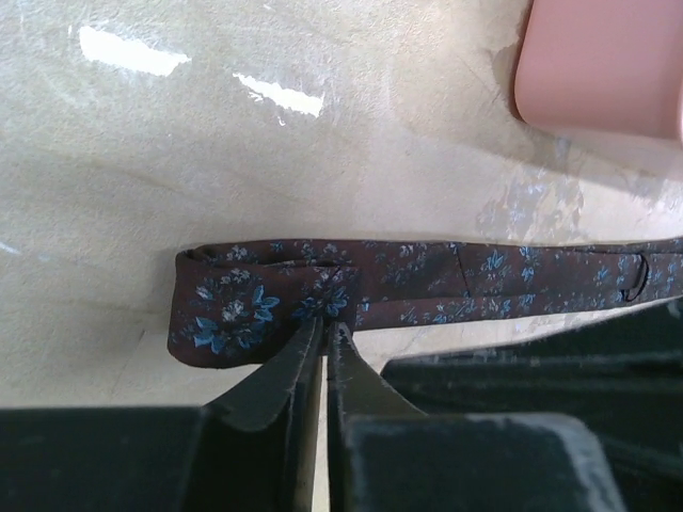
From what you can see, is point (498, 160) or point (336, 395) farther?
point (498, 160)

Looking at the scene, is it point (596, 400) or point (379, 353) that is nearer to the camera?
point (596, 400)

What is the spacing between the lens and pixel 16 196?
0.115 metres

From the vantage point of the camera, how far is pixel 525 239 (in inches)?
10.92

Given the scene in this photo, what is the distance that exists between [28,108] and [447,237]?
18.6 cm

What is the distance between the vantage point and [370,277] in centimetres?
18.5

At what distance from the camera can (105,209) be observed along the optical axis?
12.8 centimetres

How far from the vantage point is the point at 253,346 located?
138 mm

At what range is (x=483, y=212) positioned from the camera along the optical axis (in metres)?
0.242

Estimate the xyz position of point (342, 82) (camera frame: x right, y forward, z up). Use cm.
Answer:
(-0.3, 16.4, 7.0)

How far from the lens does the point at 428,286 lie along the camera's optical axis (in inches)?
8.33

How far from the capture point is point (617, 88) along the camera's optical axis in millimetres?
177

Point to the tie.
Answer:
[427, 280]

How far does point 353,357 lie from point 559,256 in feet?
0.787

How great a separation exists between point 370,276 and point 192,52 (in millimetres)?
108

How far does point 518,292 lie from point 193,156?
0.702 ft

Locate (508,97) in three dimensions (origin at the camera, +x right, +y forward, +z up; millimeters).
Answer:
(88, 226, 89)
